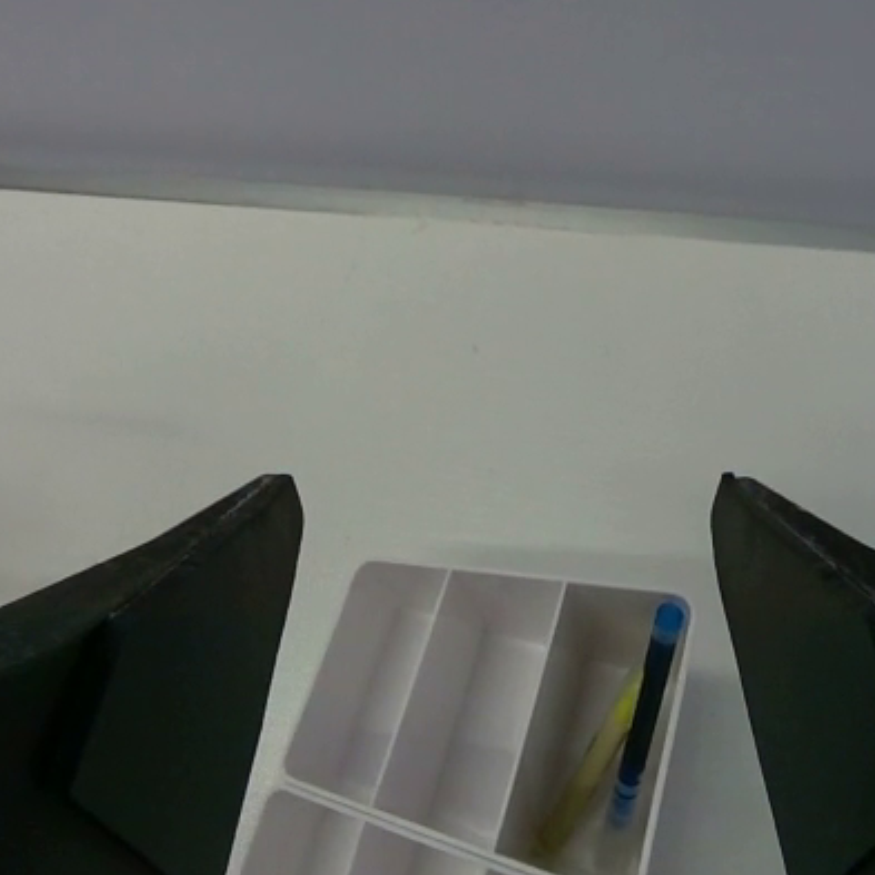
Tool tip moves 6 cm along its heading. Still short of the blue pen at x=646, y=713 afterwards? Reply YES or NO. NO
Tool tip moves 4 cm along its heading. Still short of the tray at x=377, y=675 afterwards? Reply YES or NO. YES
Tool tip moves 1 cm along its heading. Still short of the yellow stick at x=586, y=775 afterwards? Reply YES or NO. YES
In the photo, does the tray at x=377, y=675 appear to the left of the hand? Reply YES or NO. YES
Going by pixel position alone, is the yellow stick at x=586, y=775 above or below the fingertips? The yellow stick at x=586, y=775 appears below the fingertips in the picture.
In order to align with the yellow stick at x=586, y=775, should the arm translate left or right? My answer: right.
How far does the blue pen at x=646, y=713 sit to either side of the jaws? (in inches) Something like 2.1 in to the right.
